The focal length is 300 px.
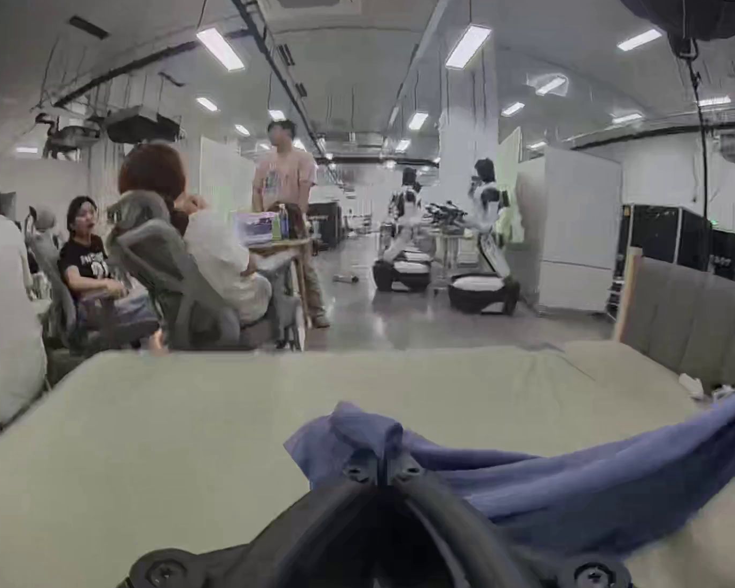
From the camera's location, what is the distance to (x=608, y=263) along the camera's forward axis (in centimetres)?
267.3

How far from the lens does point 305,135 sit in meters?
6.692

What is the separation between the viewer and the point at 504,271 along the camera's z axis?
293.3 cm

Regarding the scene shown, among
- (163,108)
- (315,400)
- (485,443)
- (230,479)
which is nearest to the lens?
(230,479)

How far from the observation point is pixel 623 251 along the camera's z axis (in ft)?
11.339

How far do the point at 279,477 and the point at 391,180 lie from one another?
6.855m

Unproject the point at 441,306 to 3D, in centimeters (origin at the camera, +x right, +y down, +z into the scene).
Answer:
(80.1, 12.4, 324.2)

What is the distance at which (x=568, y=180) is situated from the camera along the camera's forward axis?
254.7 centimetres

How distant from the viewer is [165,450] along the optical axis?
42.4 cm

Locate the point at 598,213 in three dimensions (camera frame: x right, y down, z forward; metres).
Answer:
(2.435, -0.922, 2.567)

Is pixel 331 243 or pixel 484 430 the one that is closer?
pixel 484 430

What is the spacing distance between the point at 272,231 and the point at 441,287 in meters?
2.498

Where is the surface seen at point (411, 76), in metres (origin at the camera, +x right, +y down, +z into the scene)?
(0.856, -4.498, 5.226)

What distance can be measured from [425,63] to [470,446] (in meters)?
6.775

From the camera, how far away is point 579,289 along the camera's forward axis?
2.796 meters

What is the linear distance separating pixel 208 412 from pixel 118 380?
0.367 meters

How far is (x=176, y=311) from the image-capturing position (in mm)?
934

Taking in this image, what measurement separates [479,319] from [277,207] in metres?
2.070

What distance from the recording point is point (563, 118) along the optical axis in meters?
5.323

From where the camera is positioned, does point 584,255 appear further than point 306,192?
Yes

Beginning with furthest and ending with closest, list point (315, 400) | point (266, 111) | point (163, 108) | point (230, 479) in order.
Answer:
point (266, 111), point (163, 108), point (315, 400), point (230, 479)

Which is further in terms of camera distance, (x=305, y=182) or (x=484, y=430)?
(x=305, y=182)

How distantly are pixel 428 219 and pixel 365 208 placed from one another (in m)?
3.437
